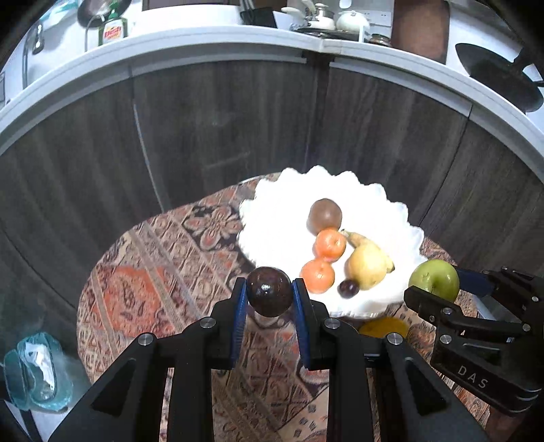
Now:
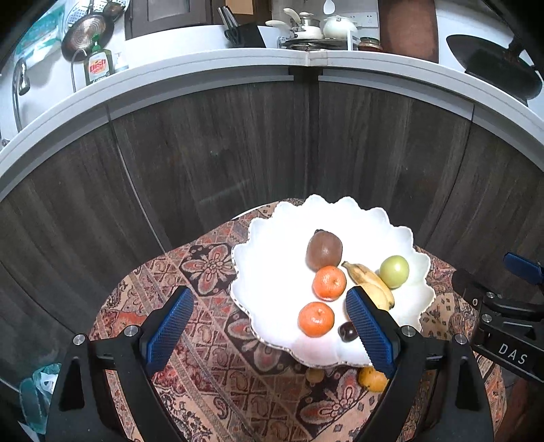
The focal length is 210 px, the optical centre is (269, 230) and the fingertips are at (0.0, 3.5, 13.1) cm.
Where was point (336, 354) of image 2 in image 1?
[337, 308]
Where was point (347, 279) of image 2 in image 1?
[347, 242]
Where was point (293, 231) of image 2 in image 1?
[296, 195]
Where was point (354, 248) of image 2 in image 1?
[352, 217]
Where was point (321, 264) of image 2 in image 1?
[322, 226]
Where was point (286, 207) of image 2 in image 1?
[291, 173]
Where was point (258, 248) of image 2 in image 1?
[264, 207]
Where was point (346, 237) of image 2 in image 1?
[345, 206]
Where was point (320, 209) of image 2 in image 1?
[322, 179]
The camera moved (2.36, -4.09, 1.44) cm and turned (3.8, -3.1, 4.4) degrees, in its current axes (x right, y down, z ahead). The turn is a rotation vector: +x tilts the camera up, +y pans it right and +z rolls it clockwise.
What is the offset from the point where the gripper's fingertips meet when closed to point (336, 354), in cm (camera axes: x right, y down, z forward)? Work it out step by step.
In image 1: (337, 308)
Lens distortion: too large to triangulate
Depth by eye ≈ 20.7 cm
Right of the camera ≈ 7.9 cm
Down from the camera ≈ 14.5 cm
Offset = (right, down, depth) - fingertips = (7.9, 14.5, 20.7) - (0.0, 3.5, 13.1) = (7.9, 11.0, 7.6) cm
Would the fingertips close on that exact spot? no
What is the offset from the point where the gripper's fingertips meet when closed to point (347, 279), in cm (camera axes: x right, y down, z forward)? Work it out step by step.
In image 1: (347, 242)
Lens distortion: too large to triangulate
Depth by eye ≈ 30.4 cm
Right of the camera ≈ 12.2 cm
Down from the camera ≈ 7.6 cm
Offset = (right, down, depth) - fingertips = (12.2, 7.6, 30.4) - (0.0, 3.5, 13.1) = (12.2, 4.1, 17.3) cm
Would the fingertips close on that exact spot? no
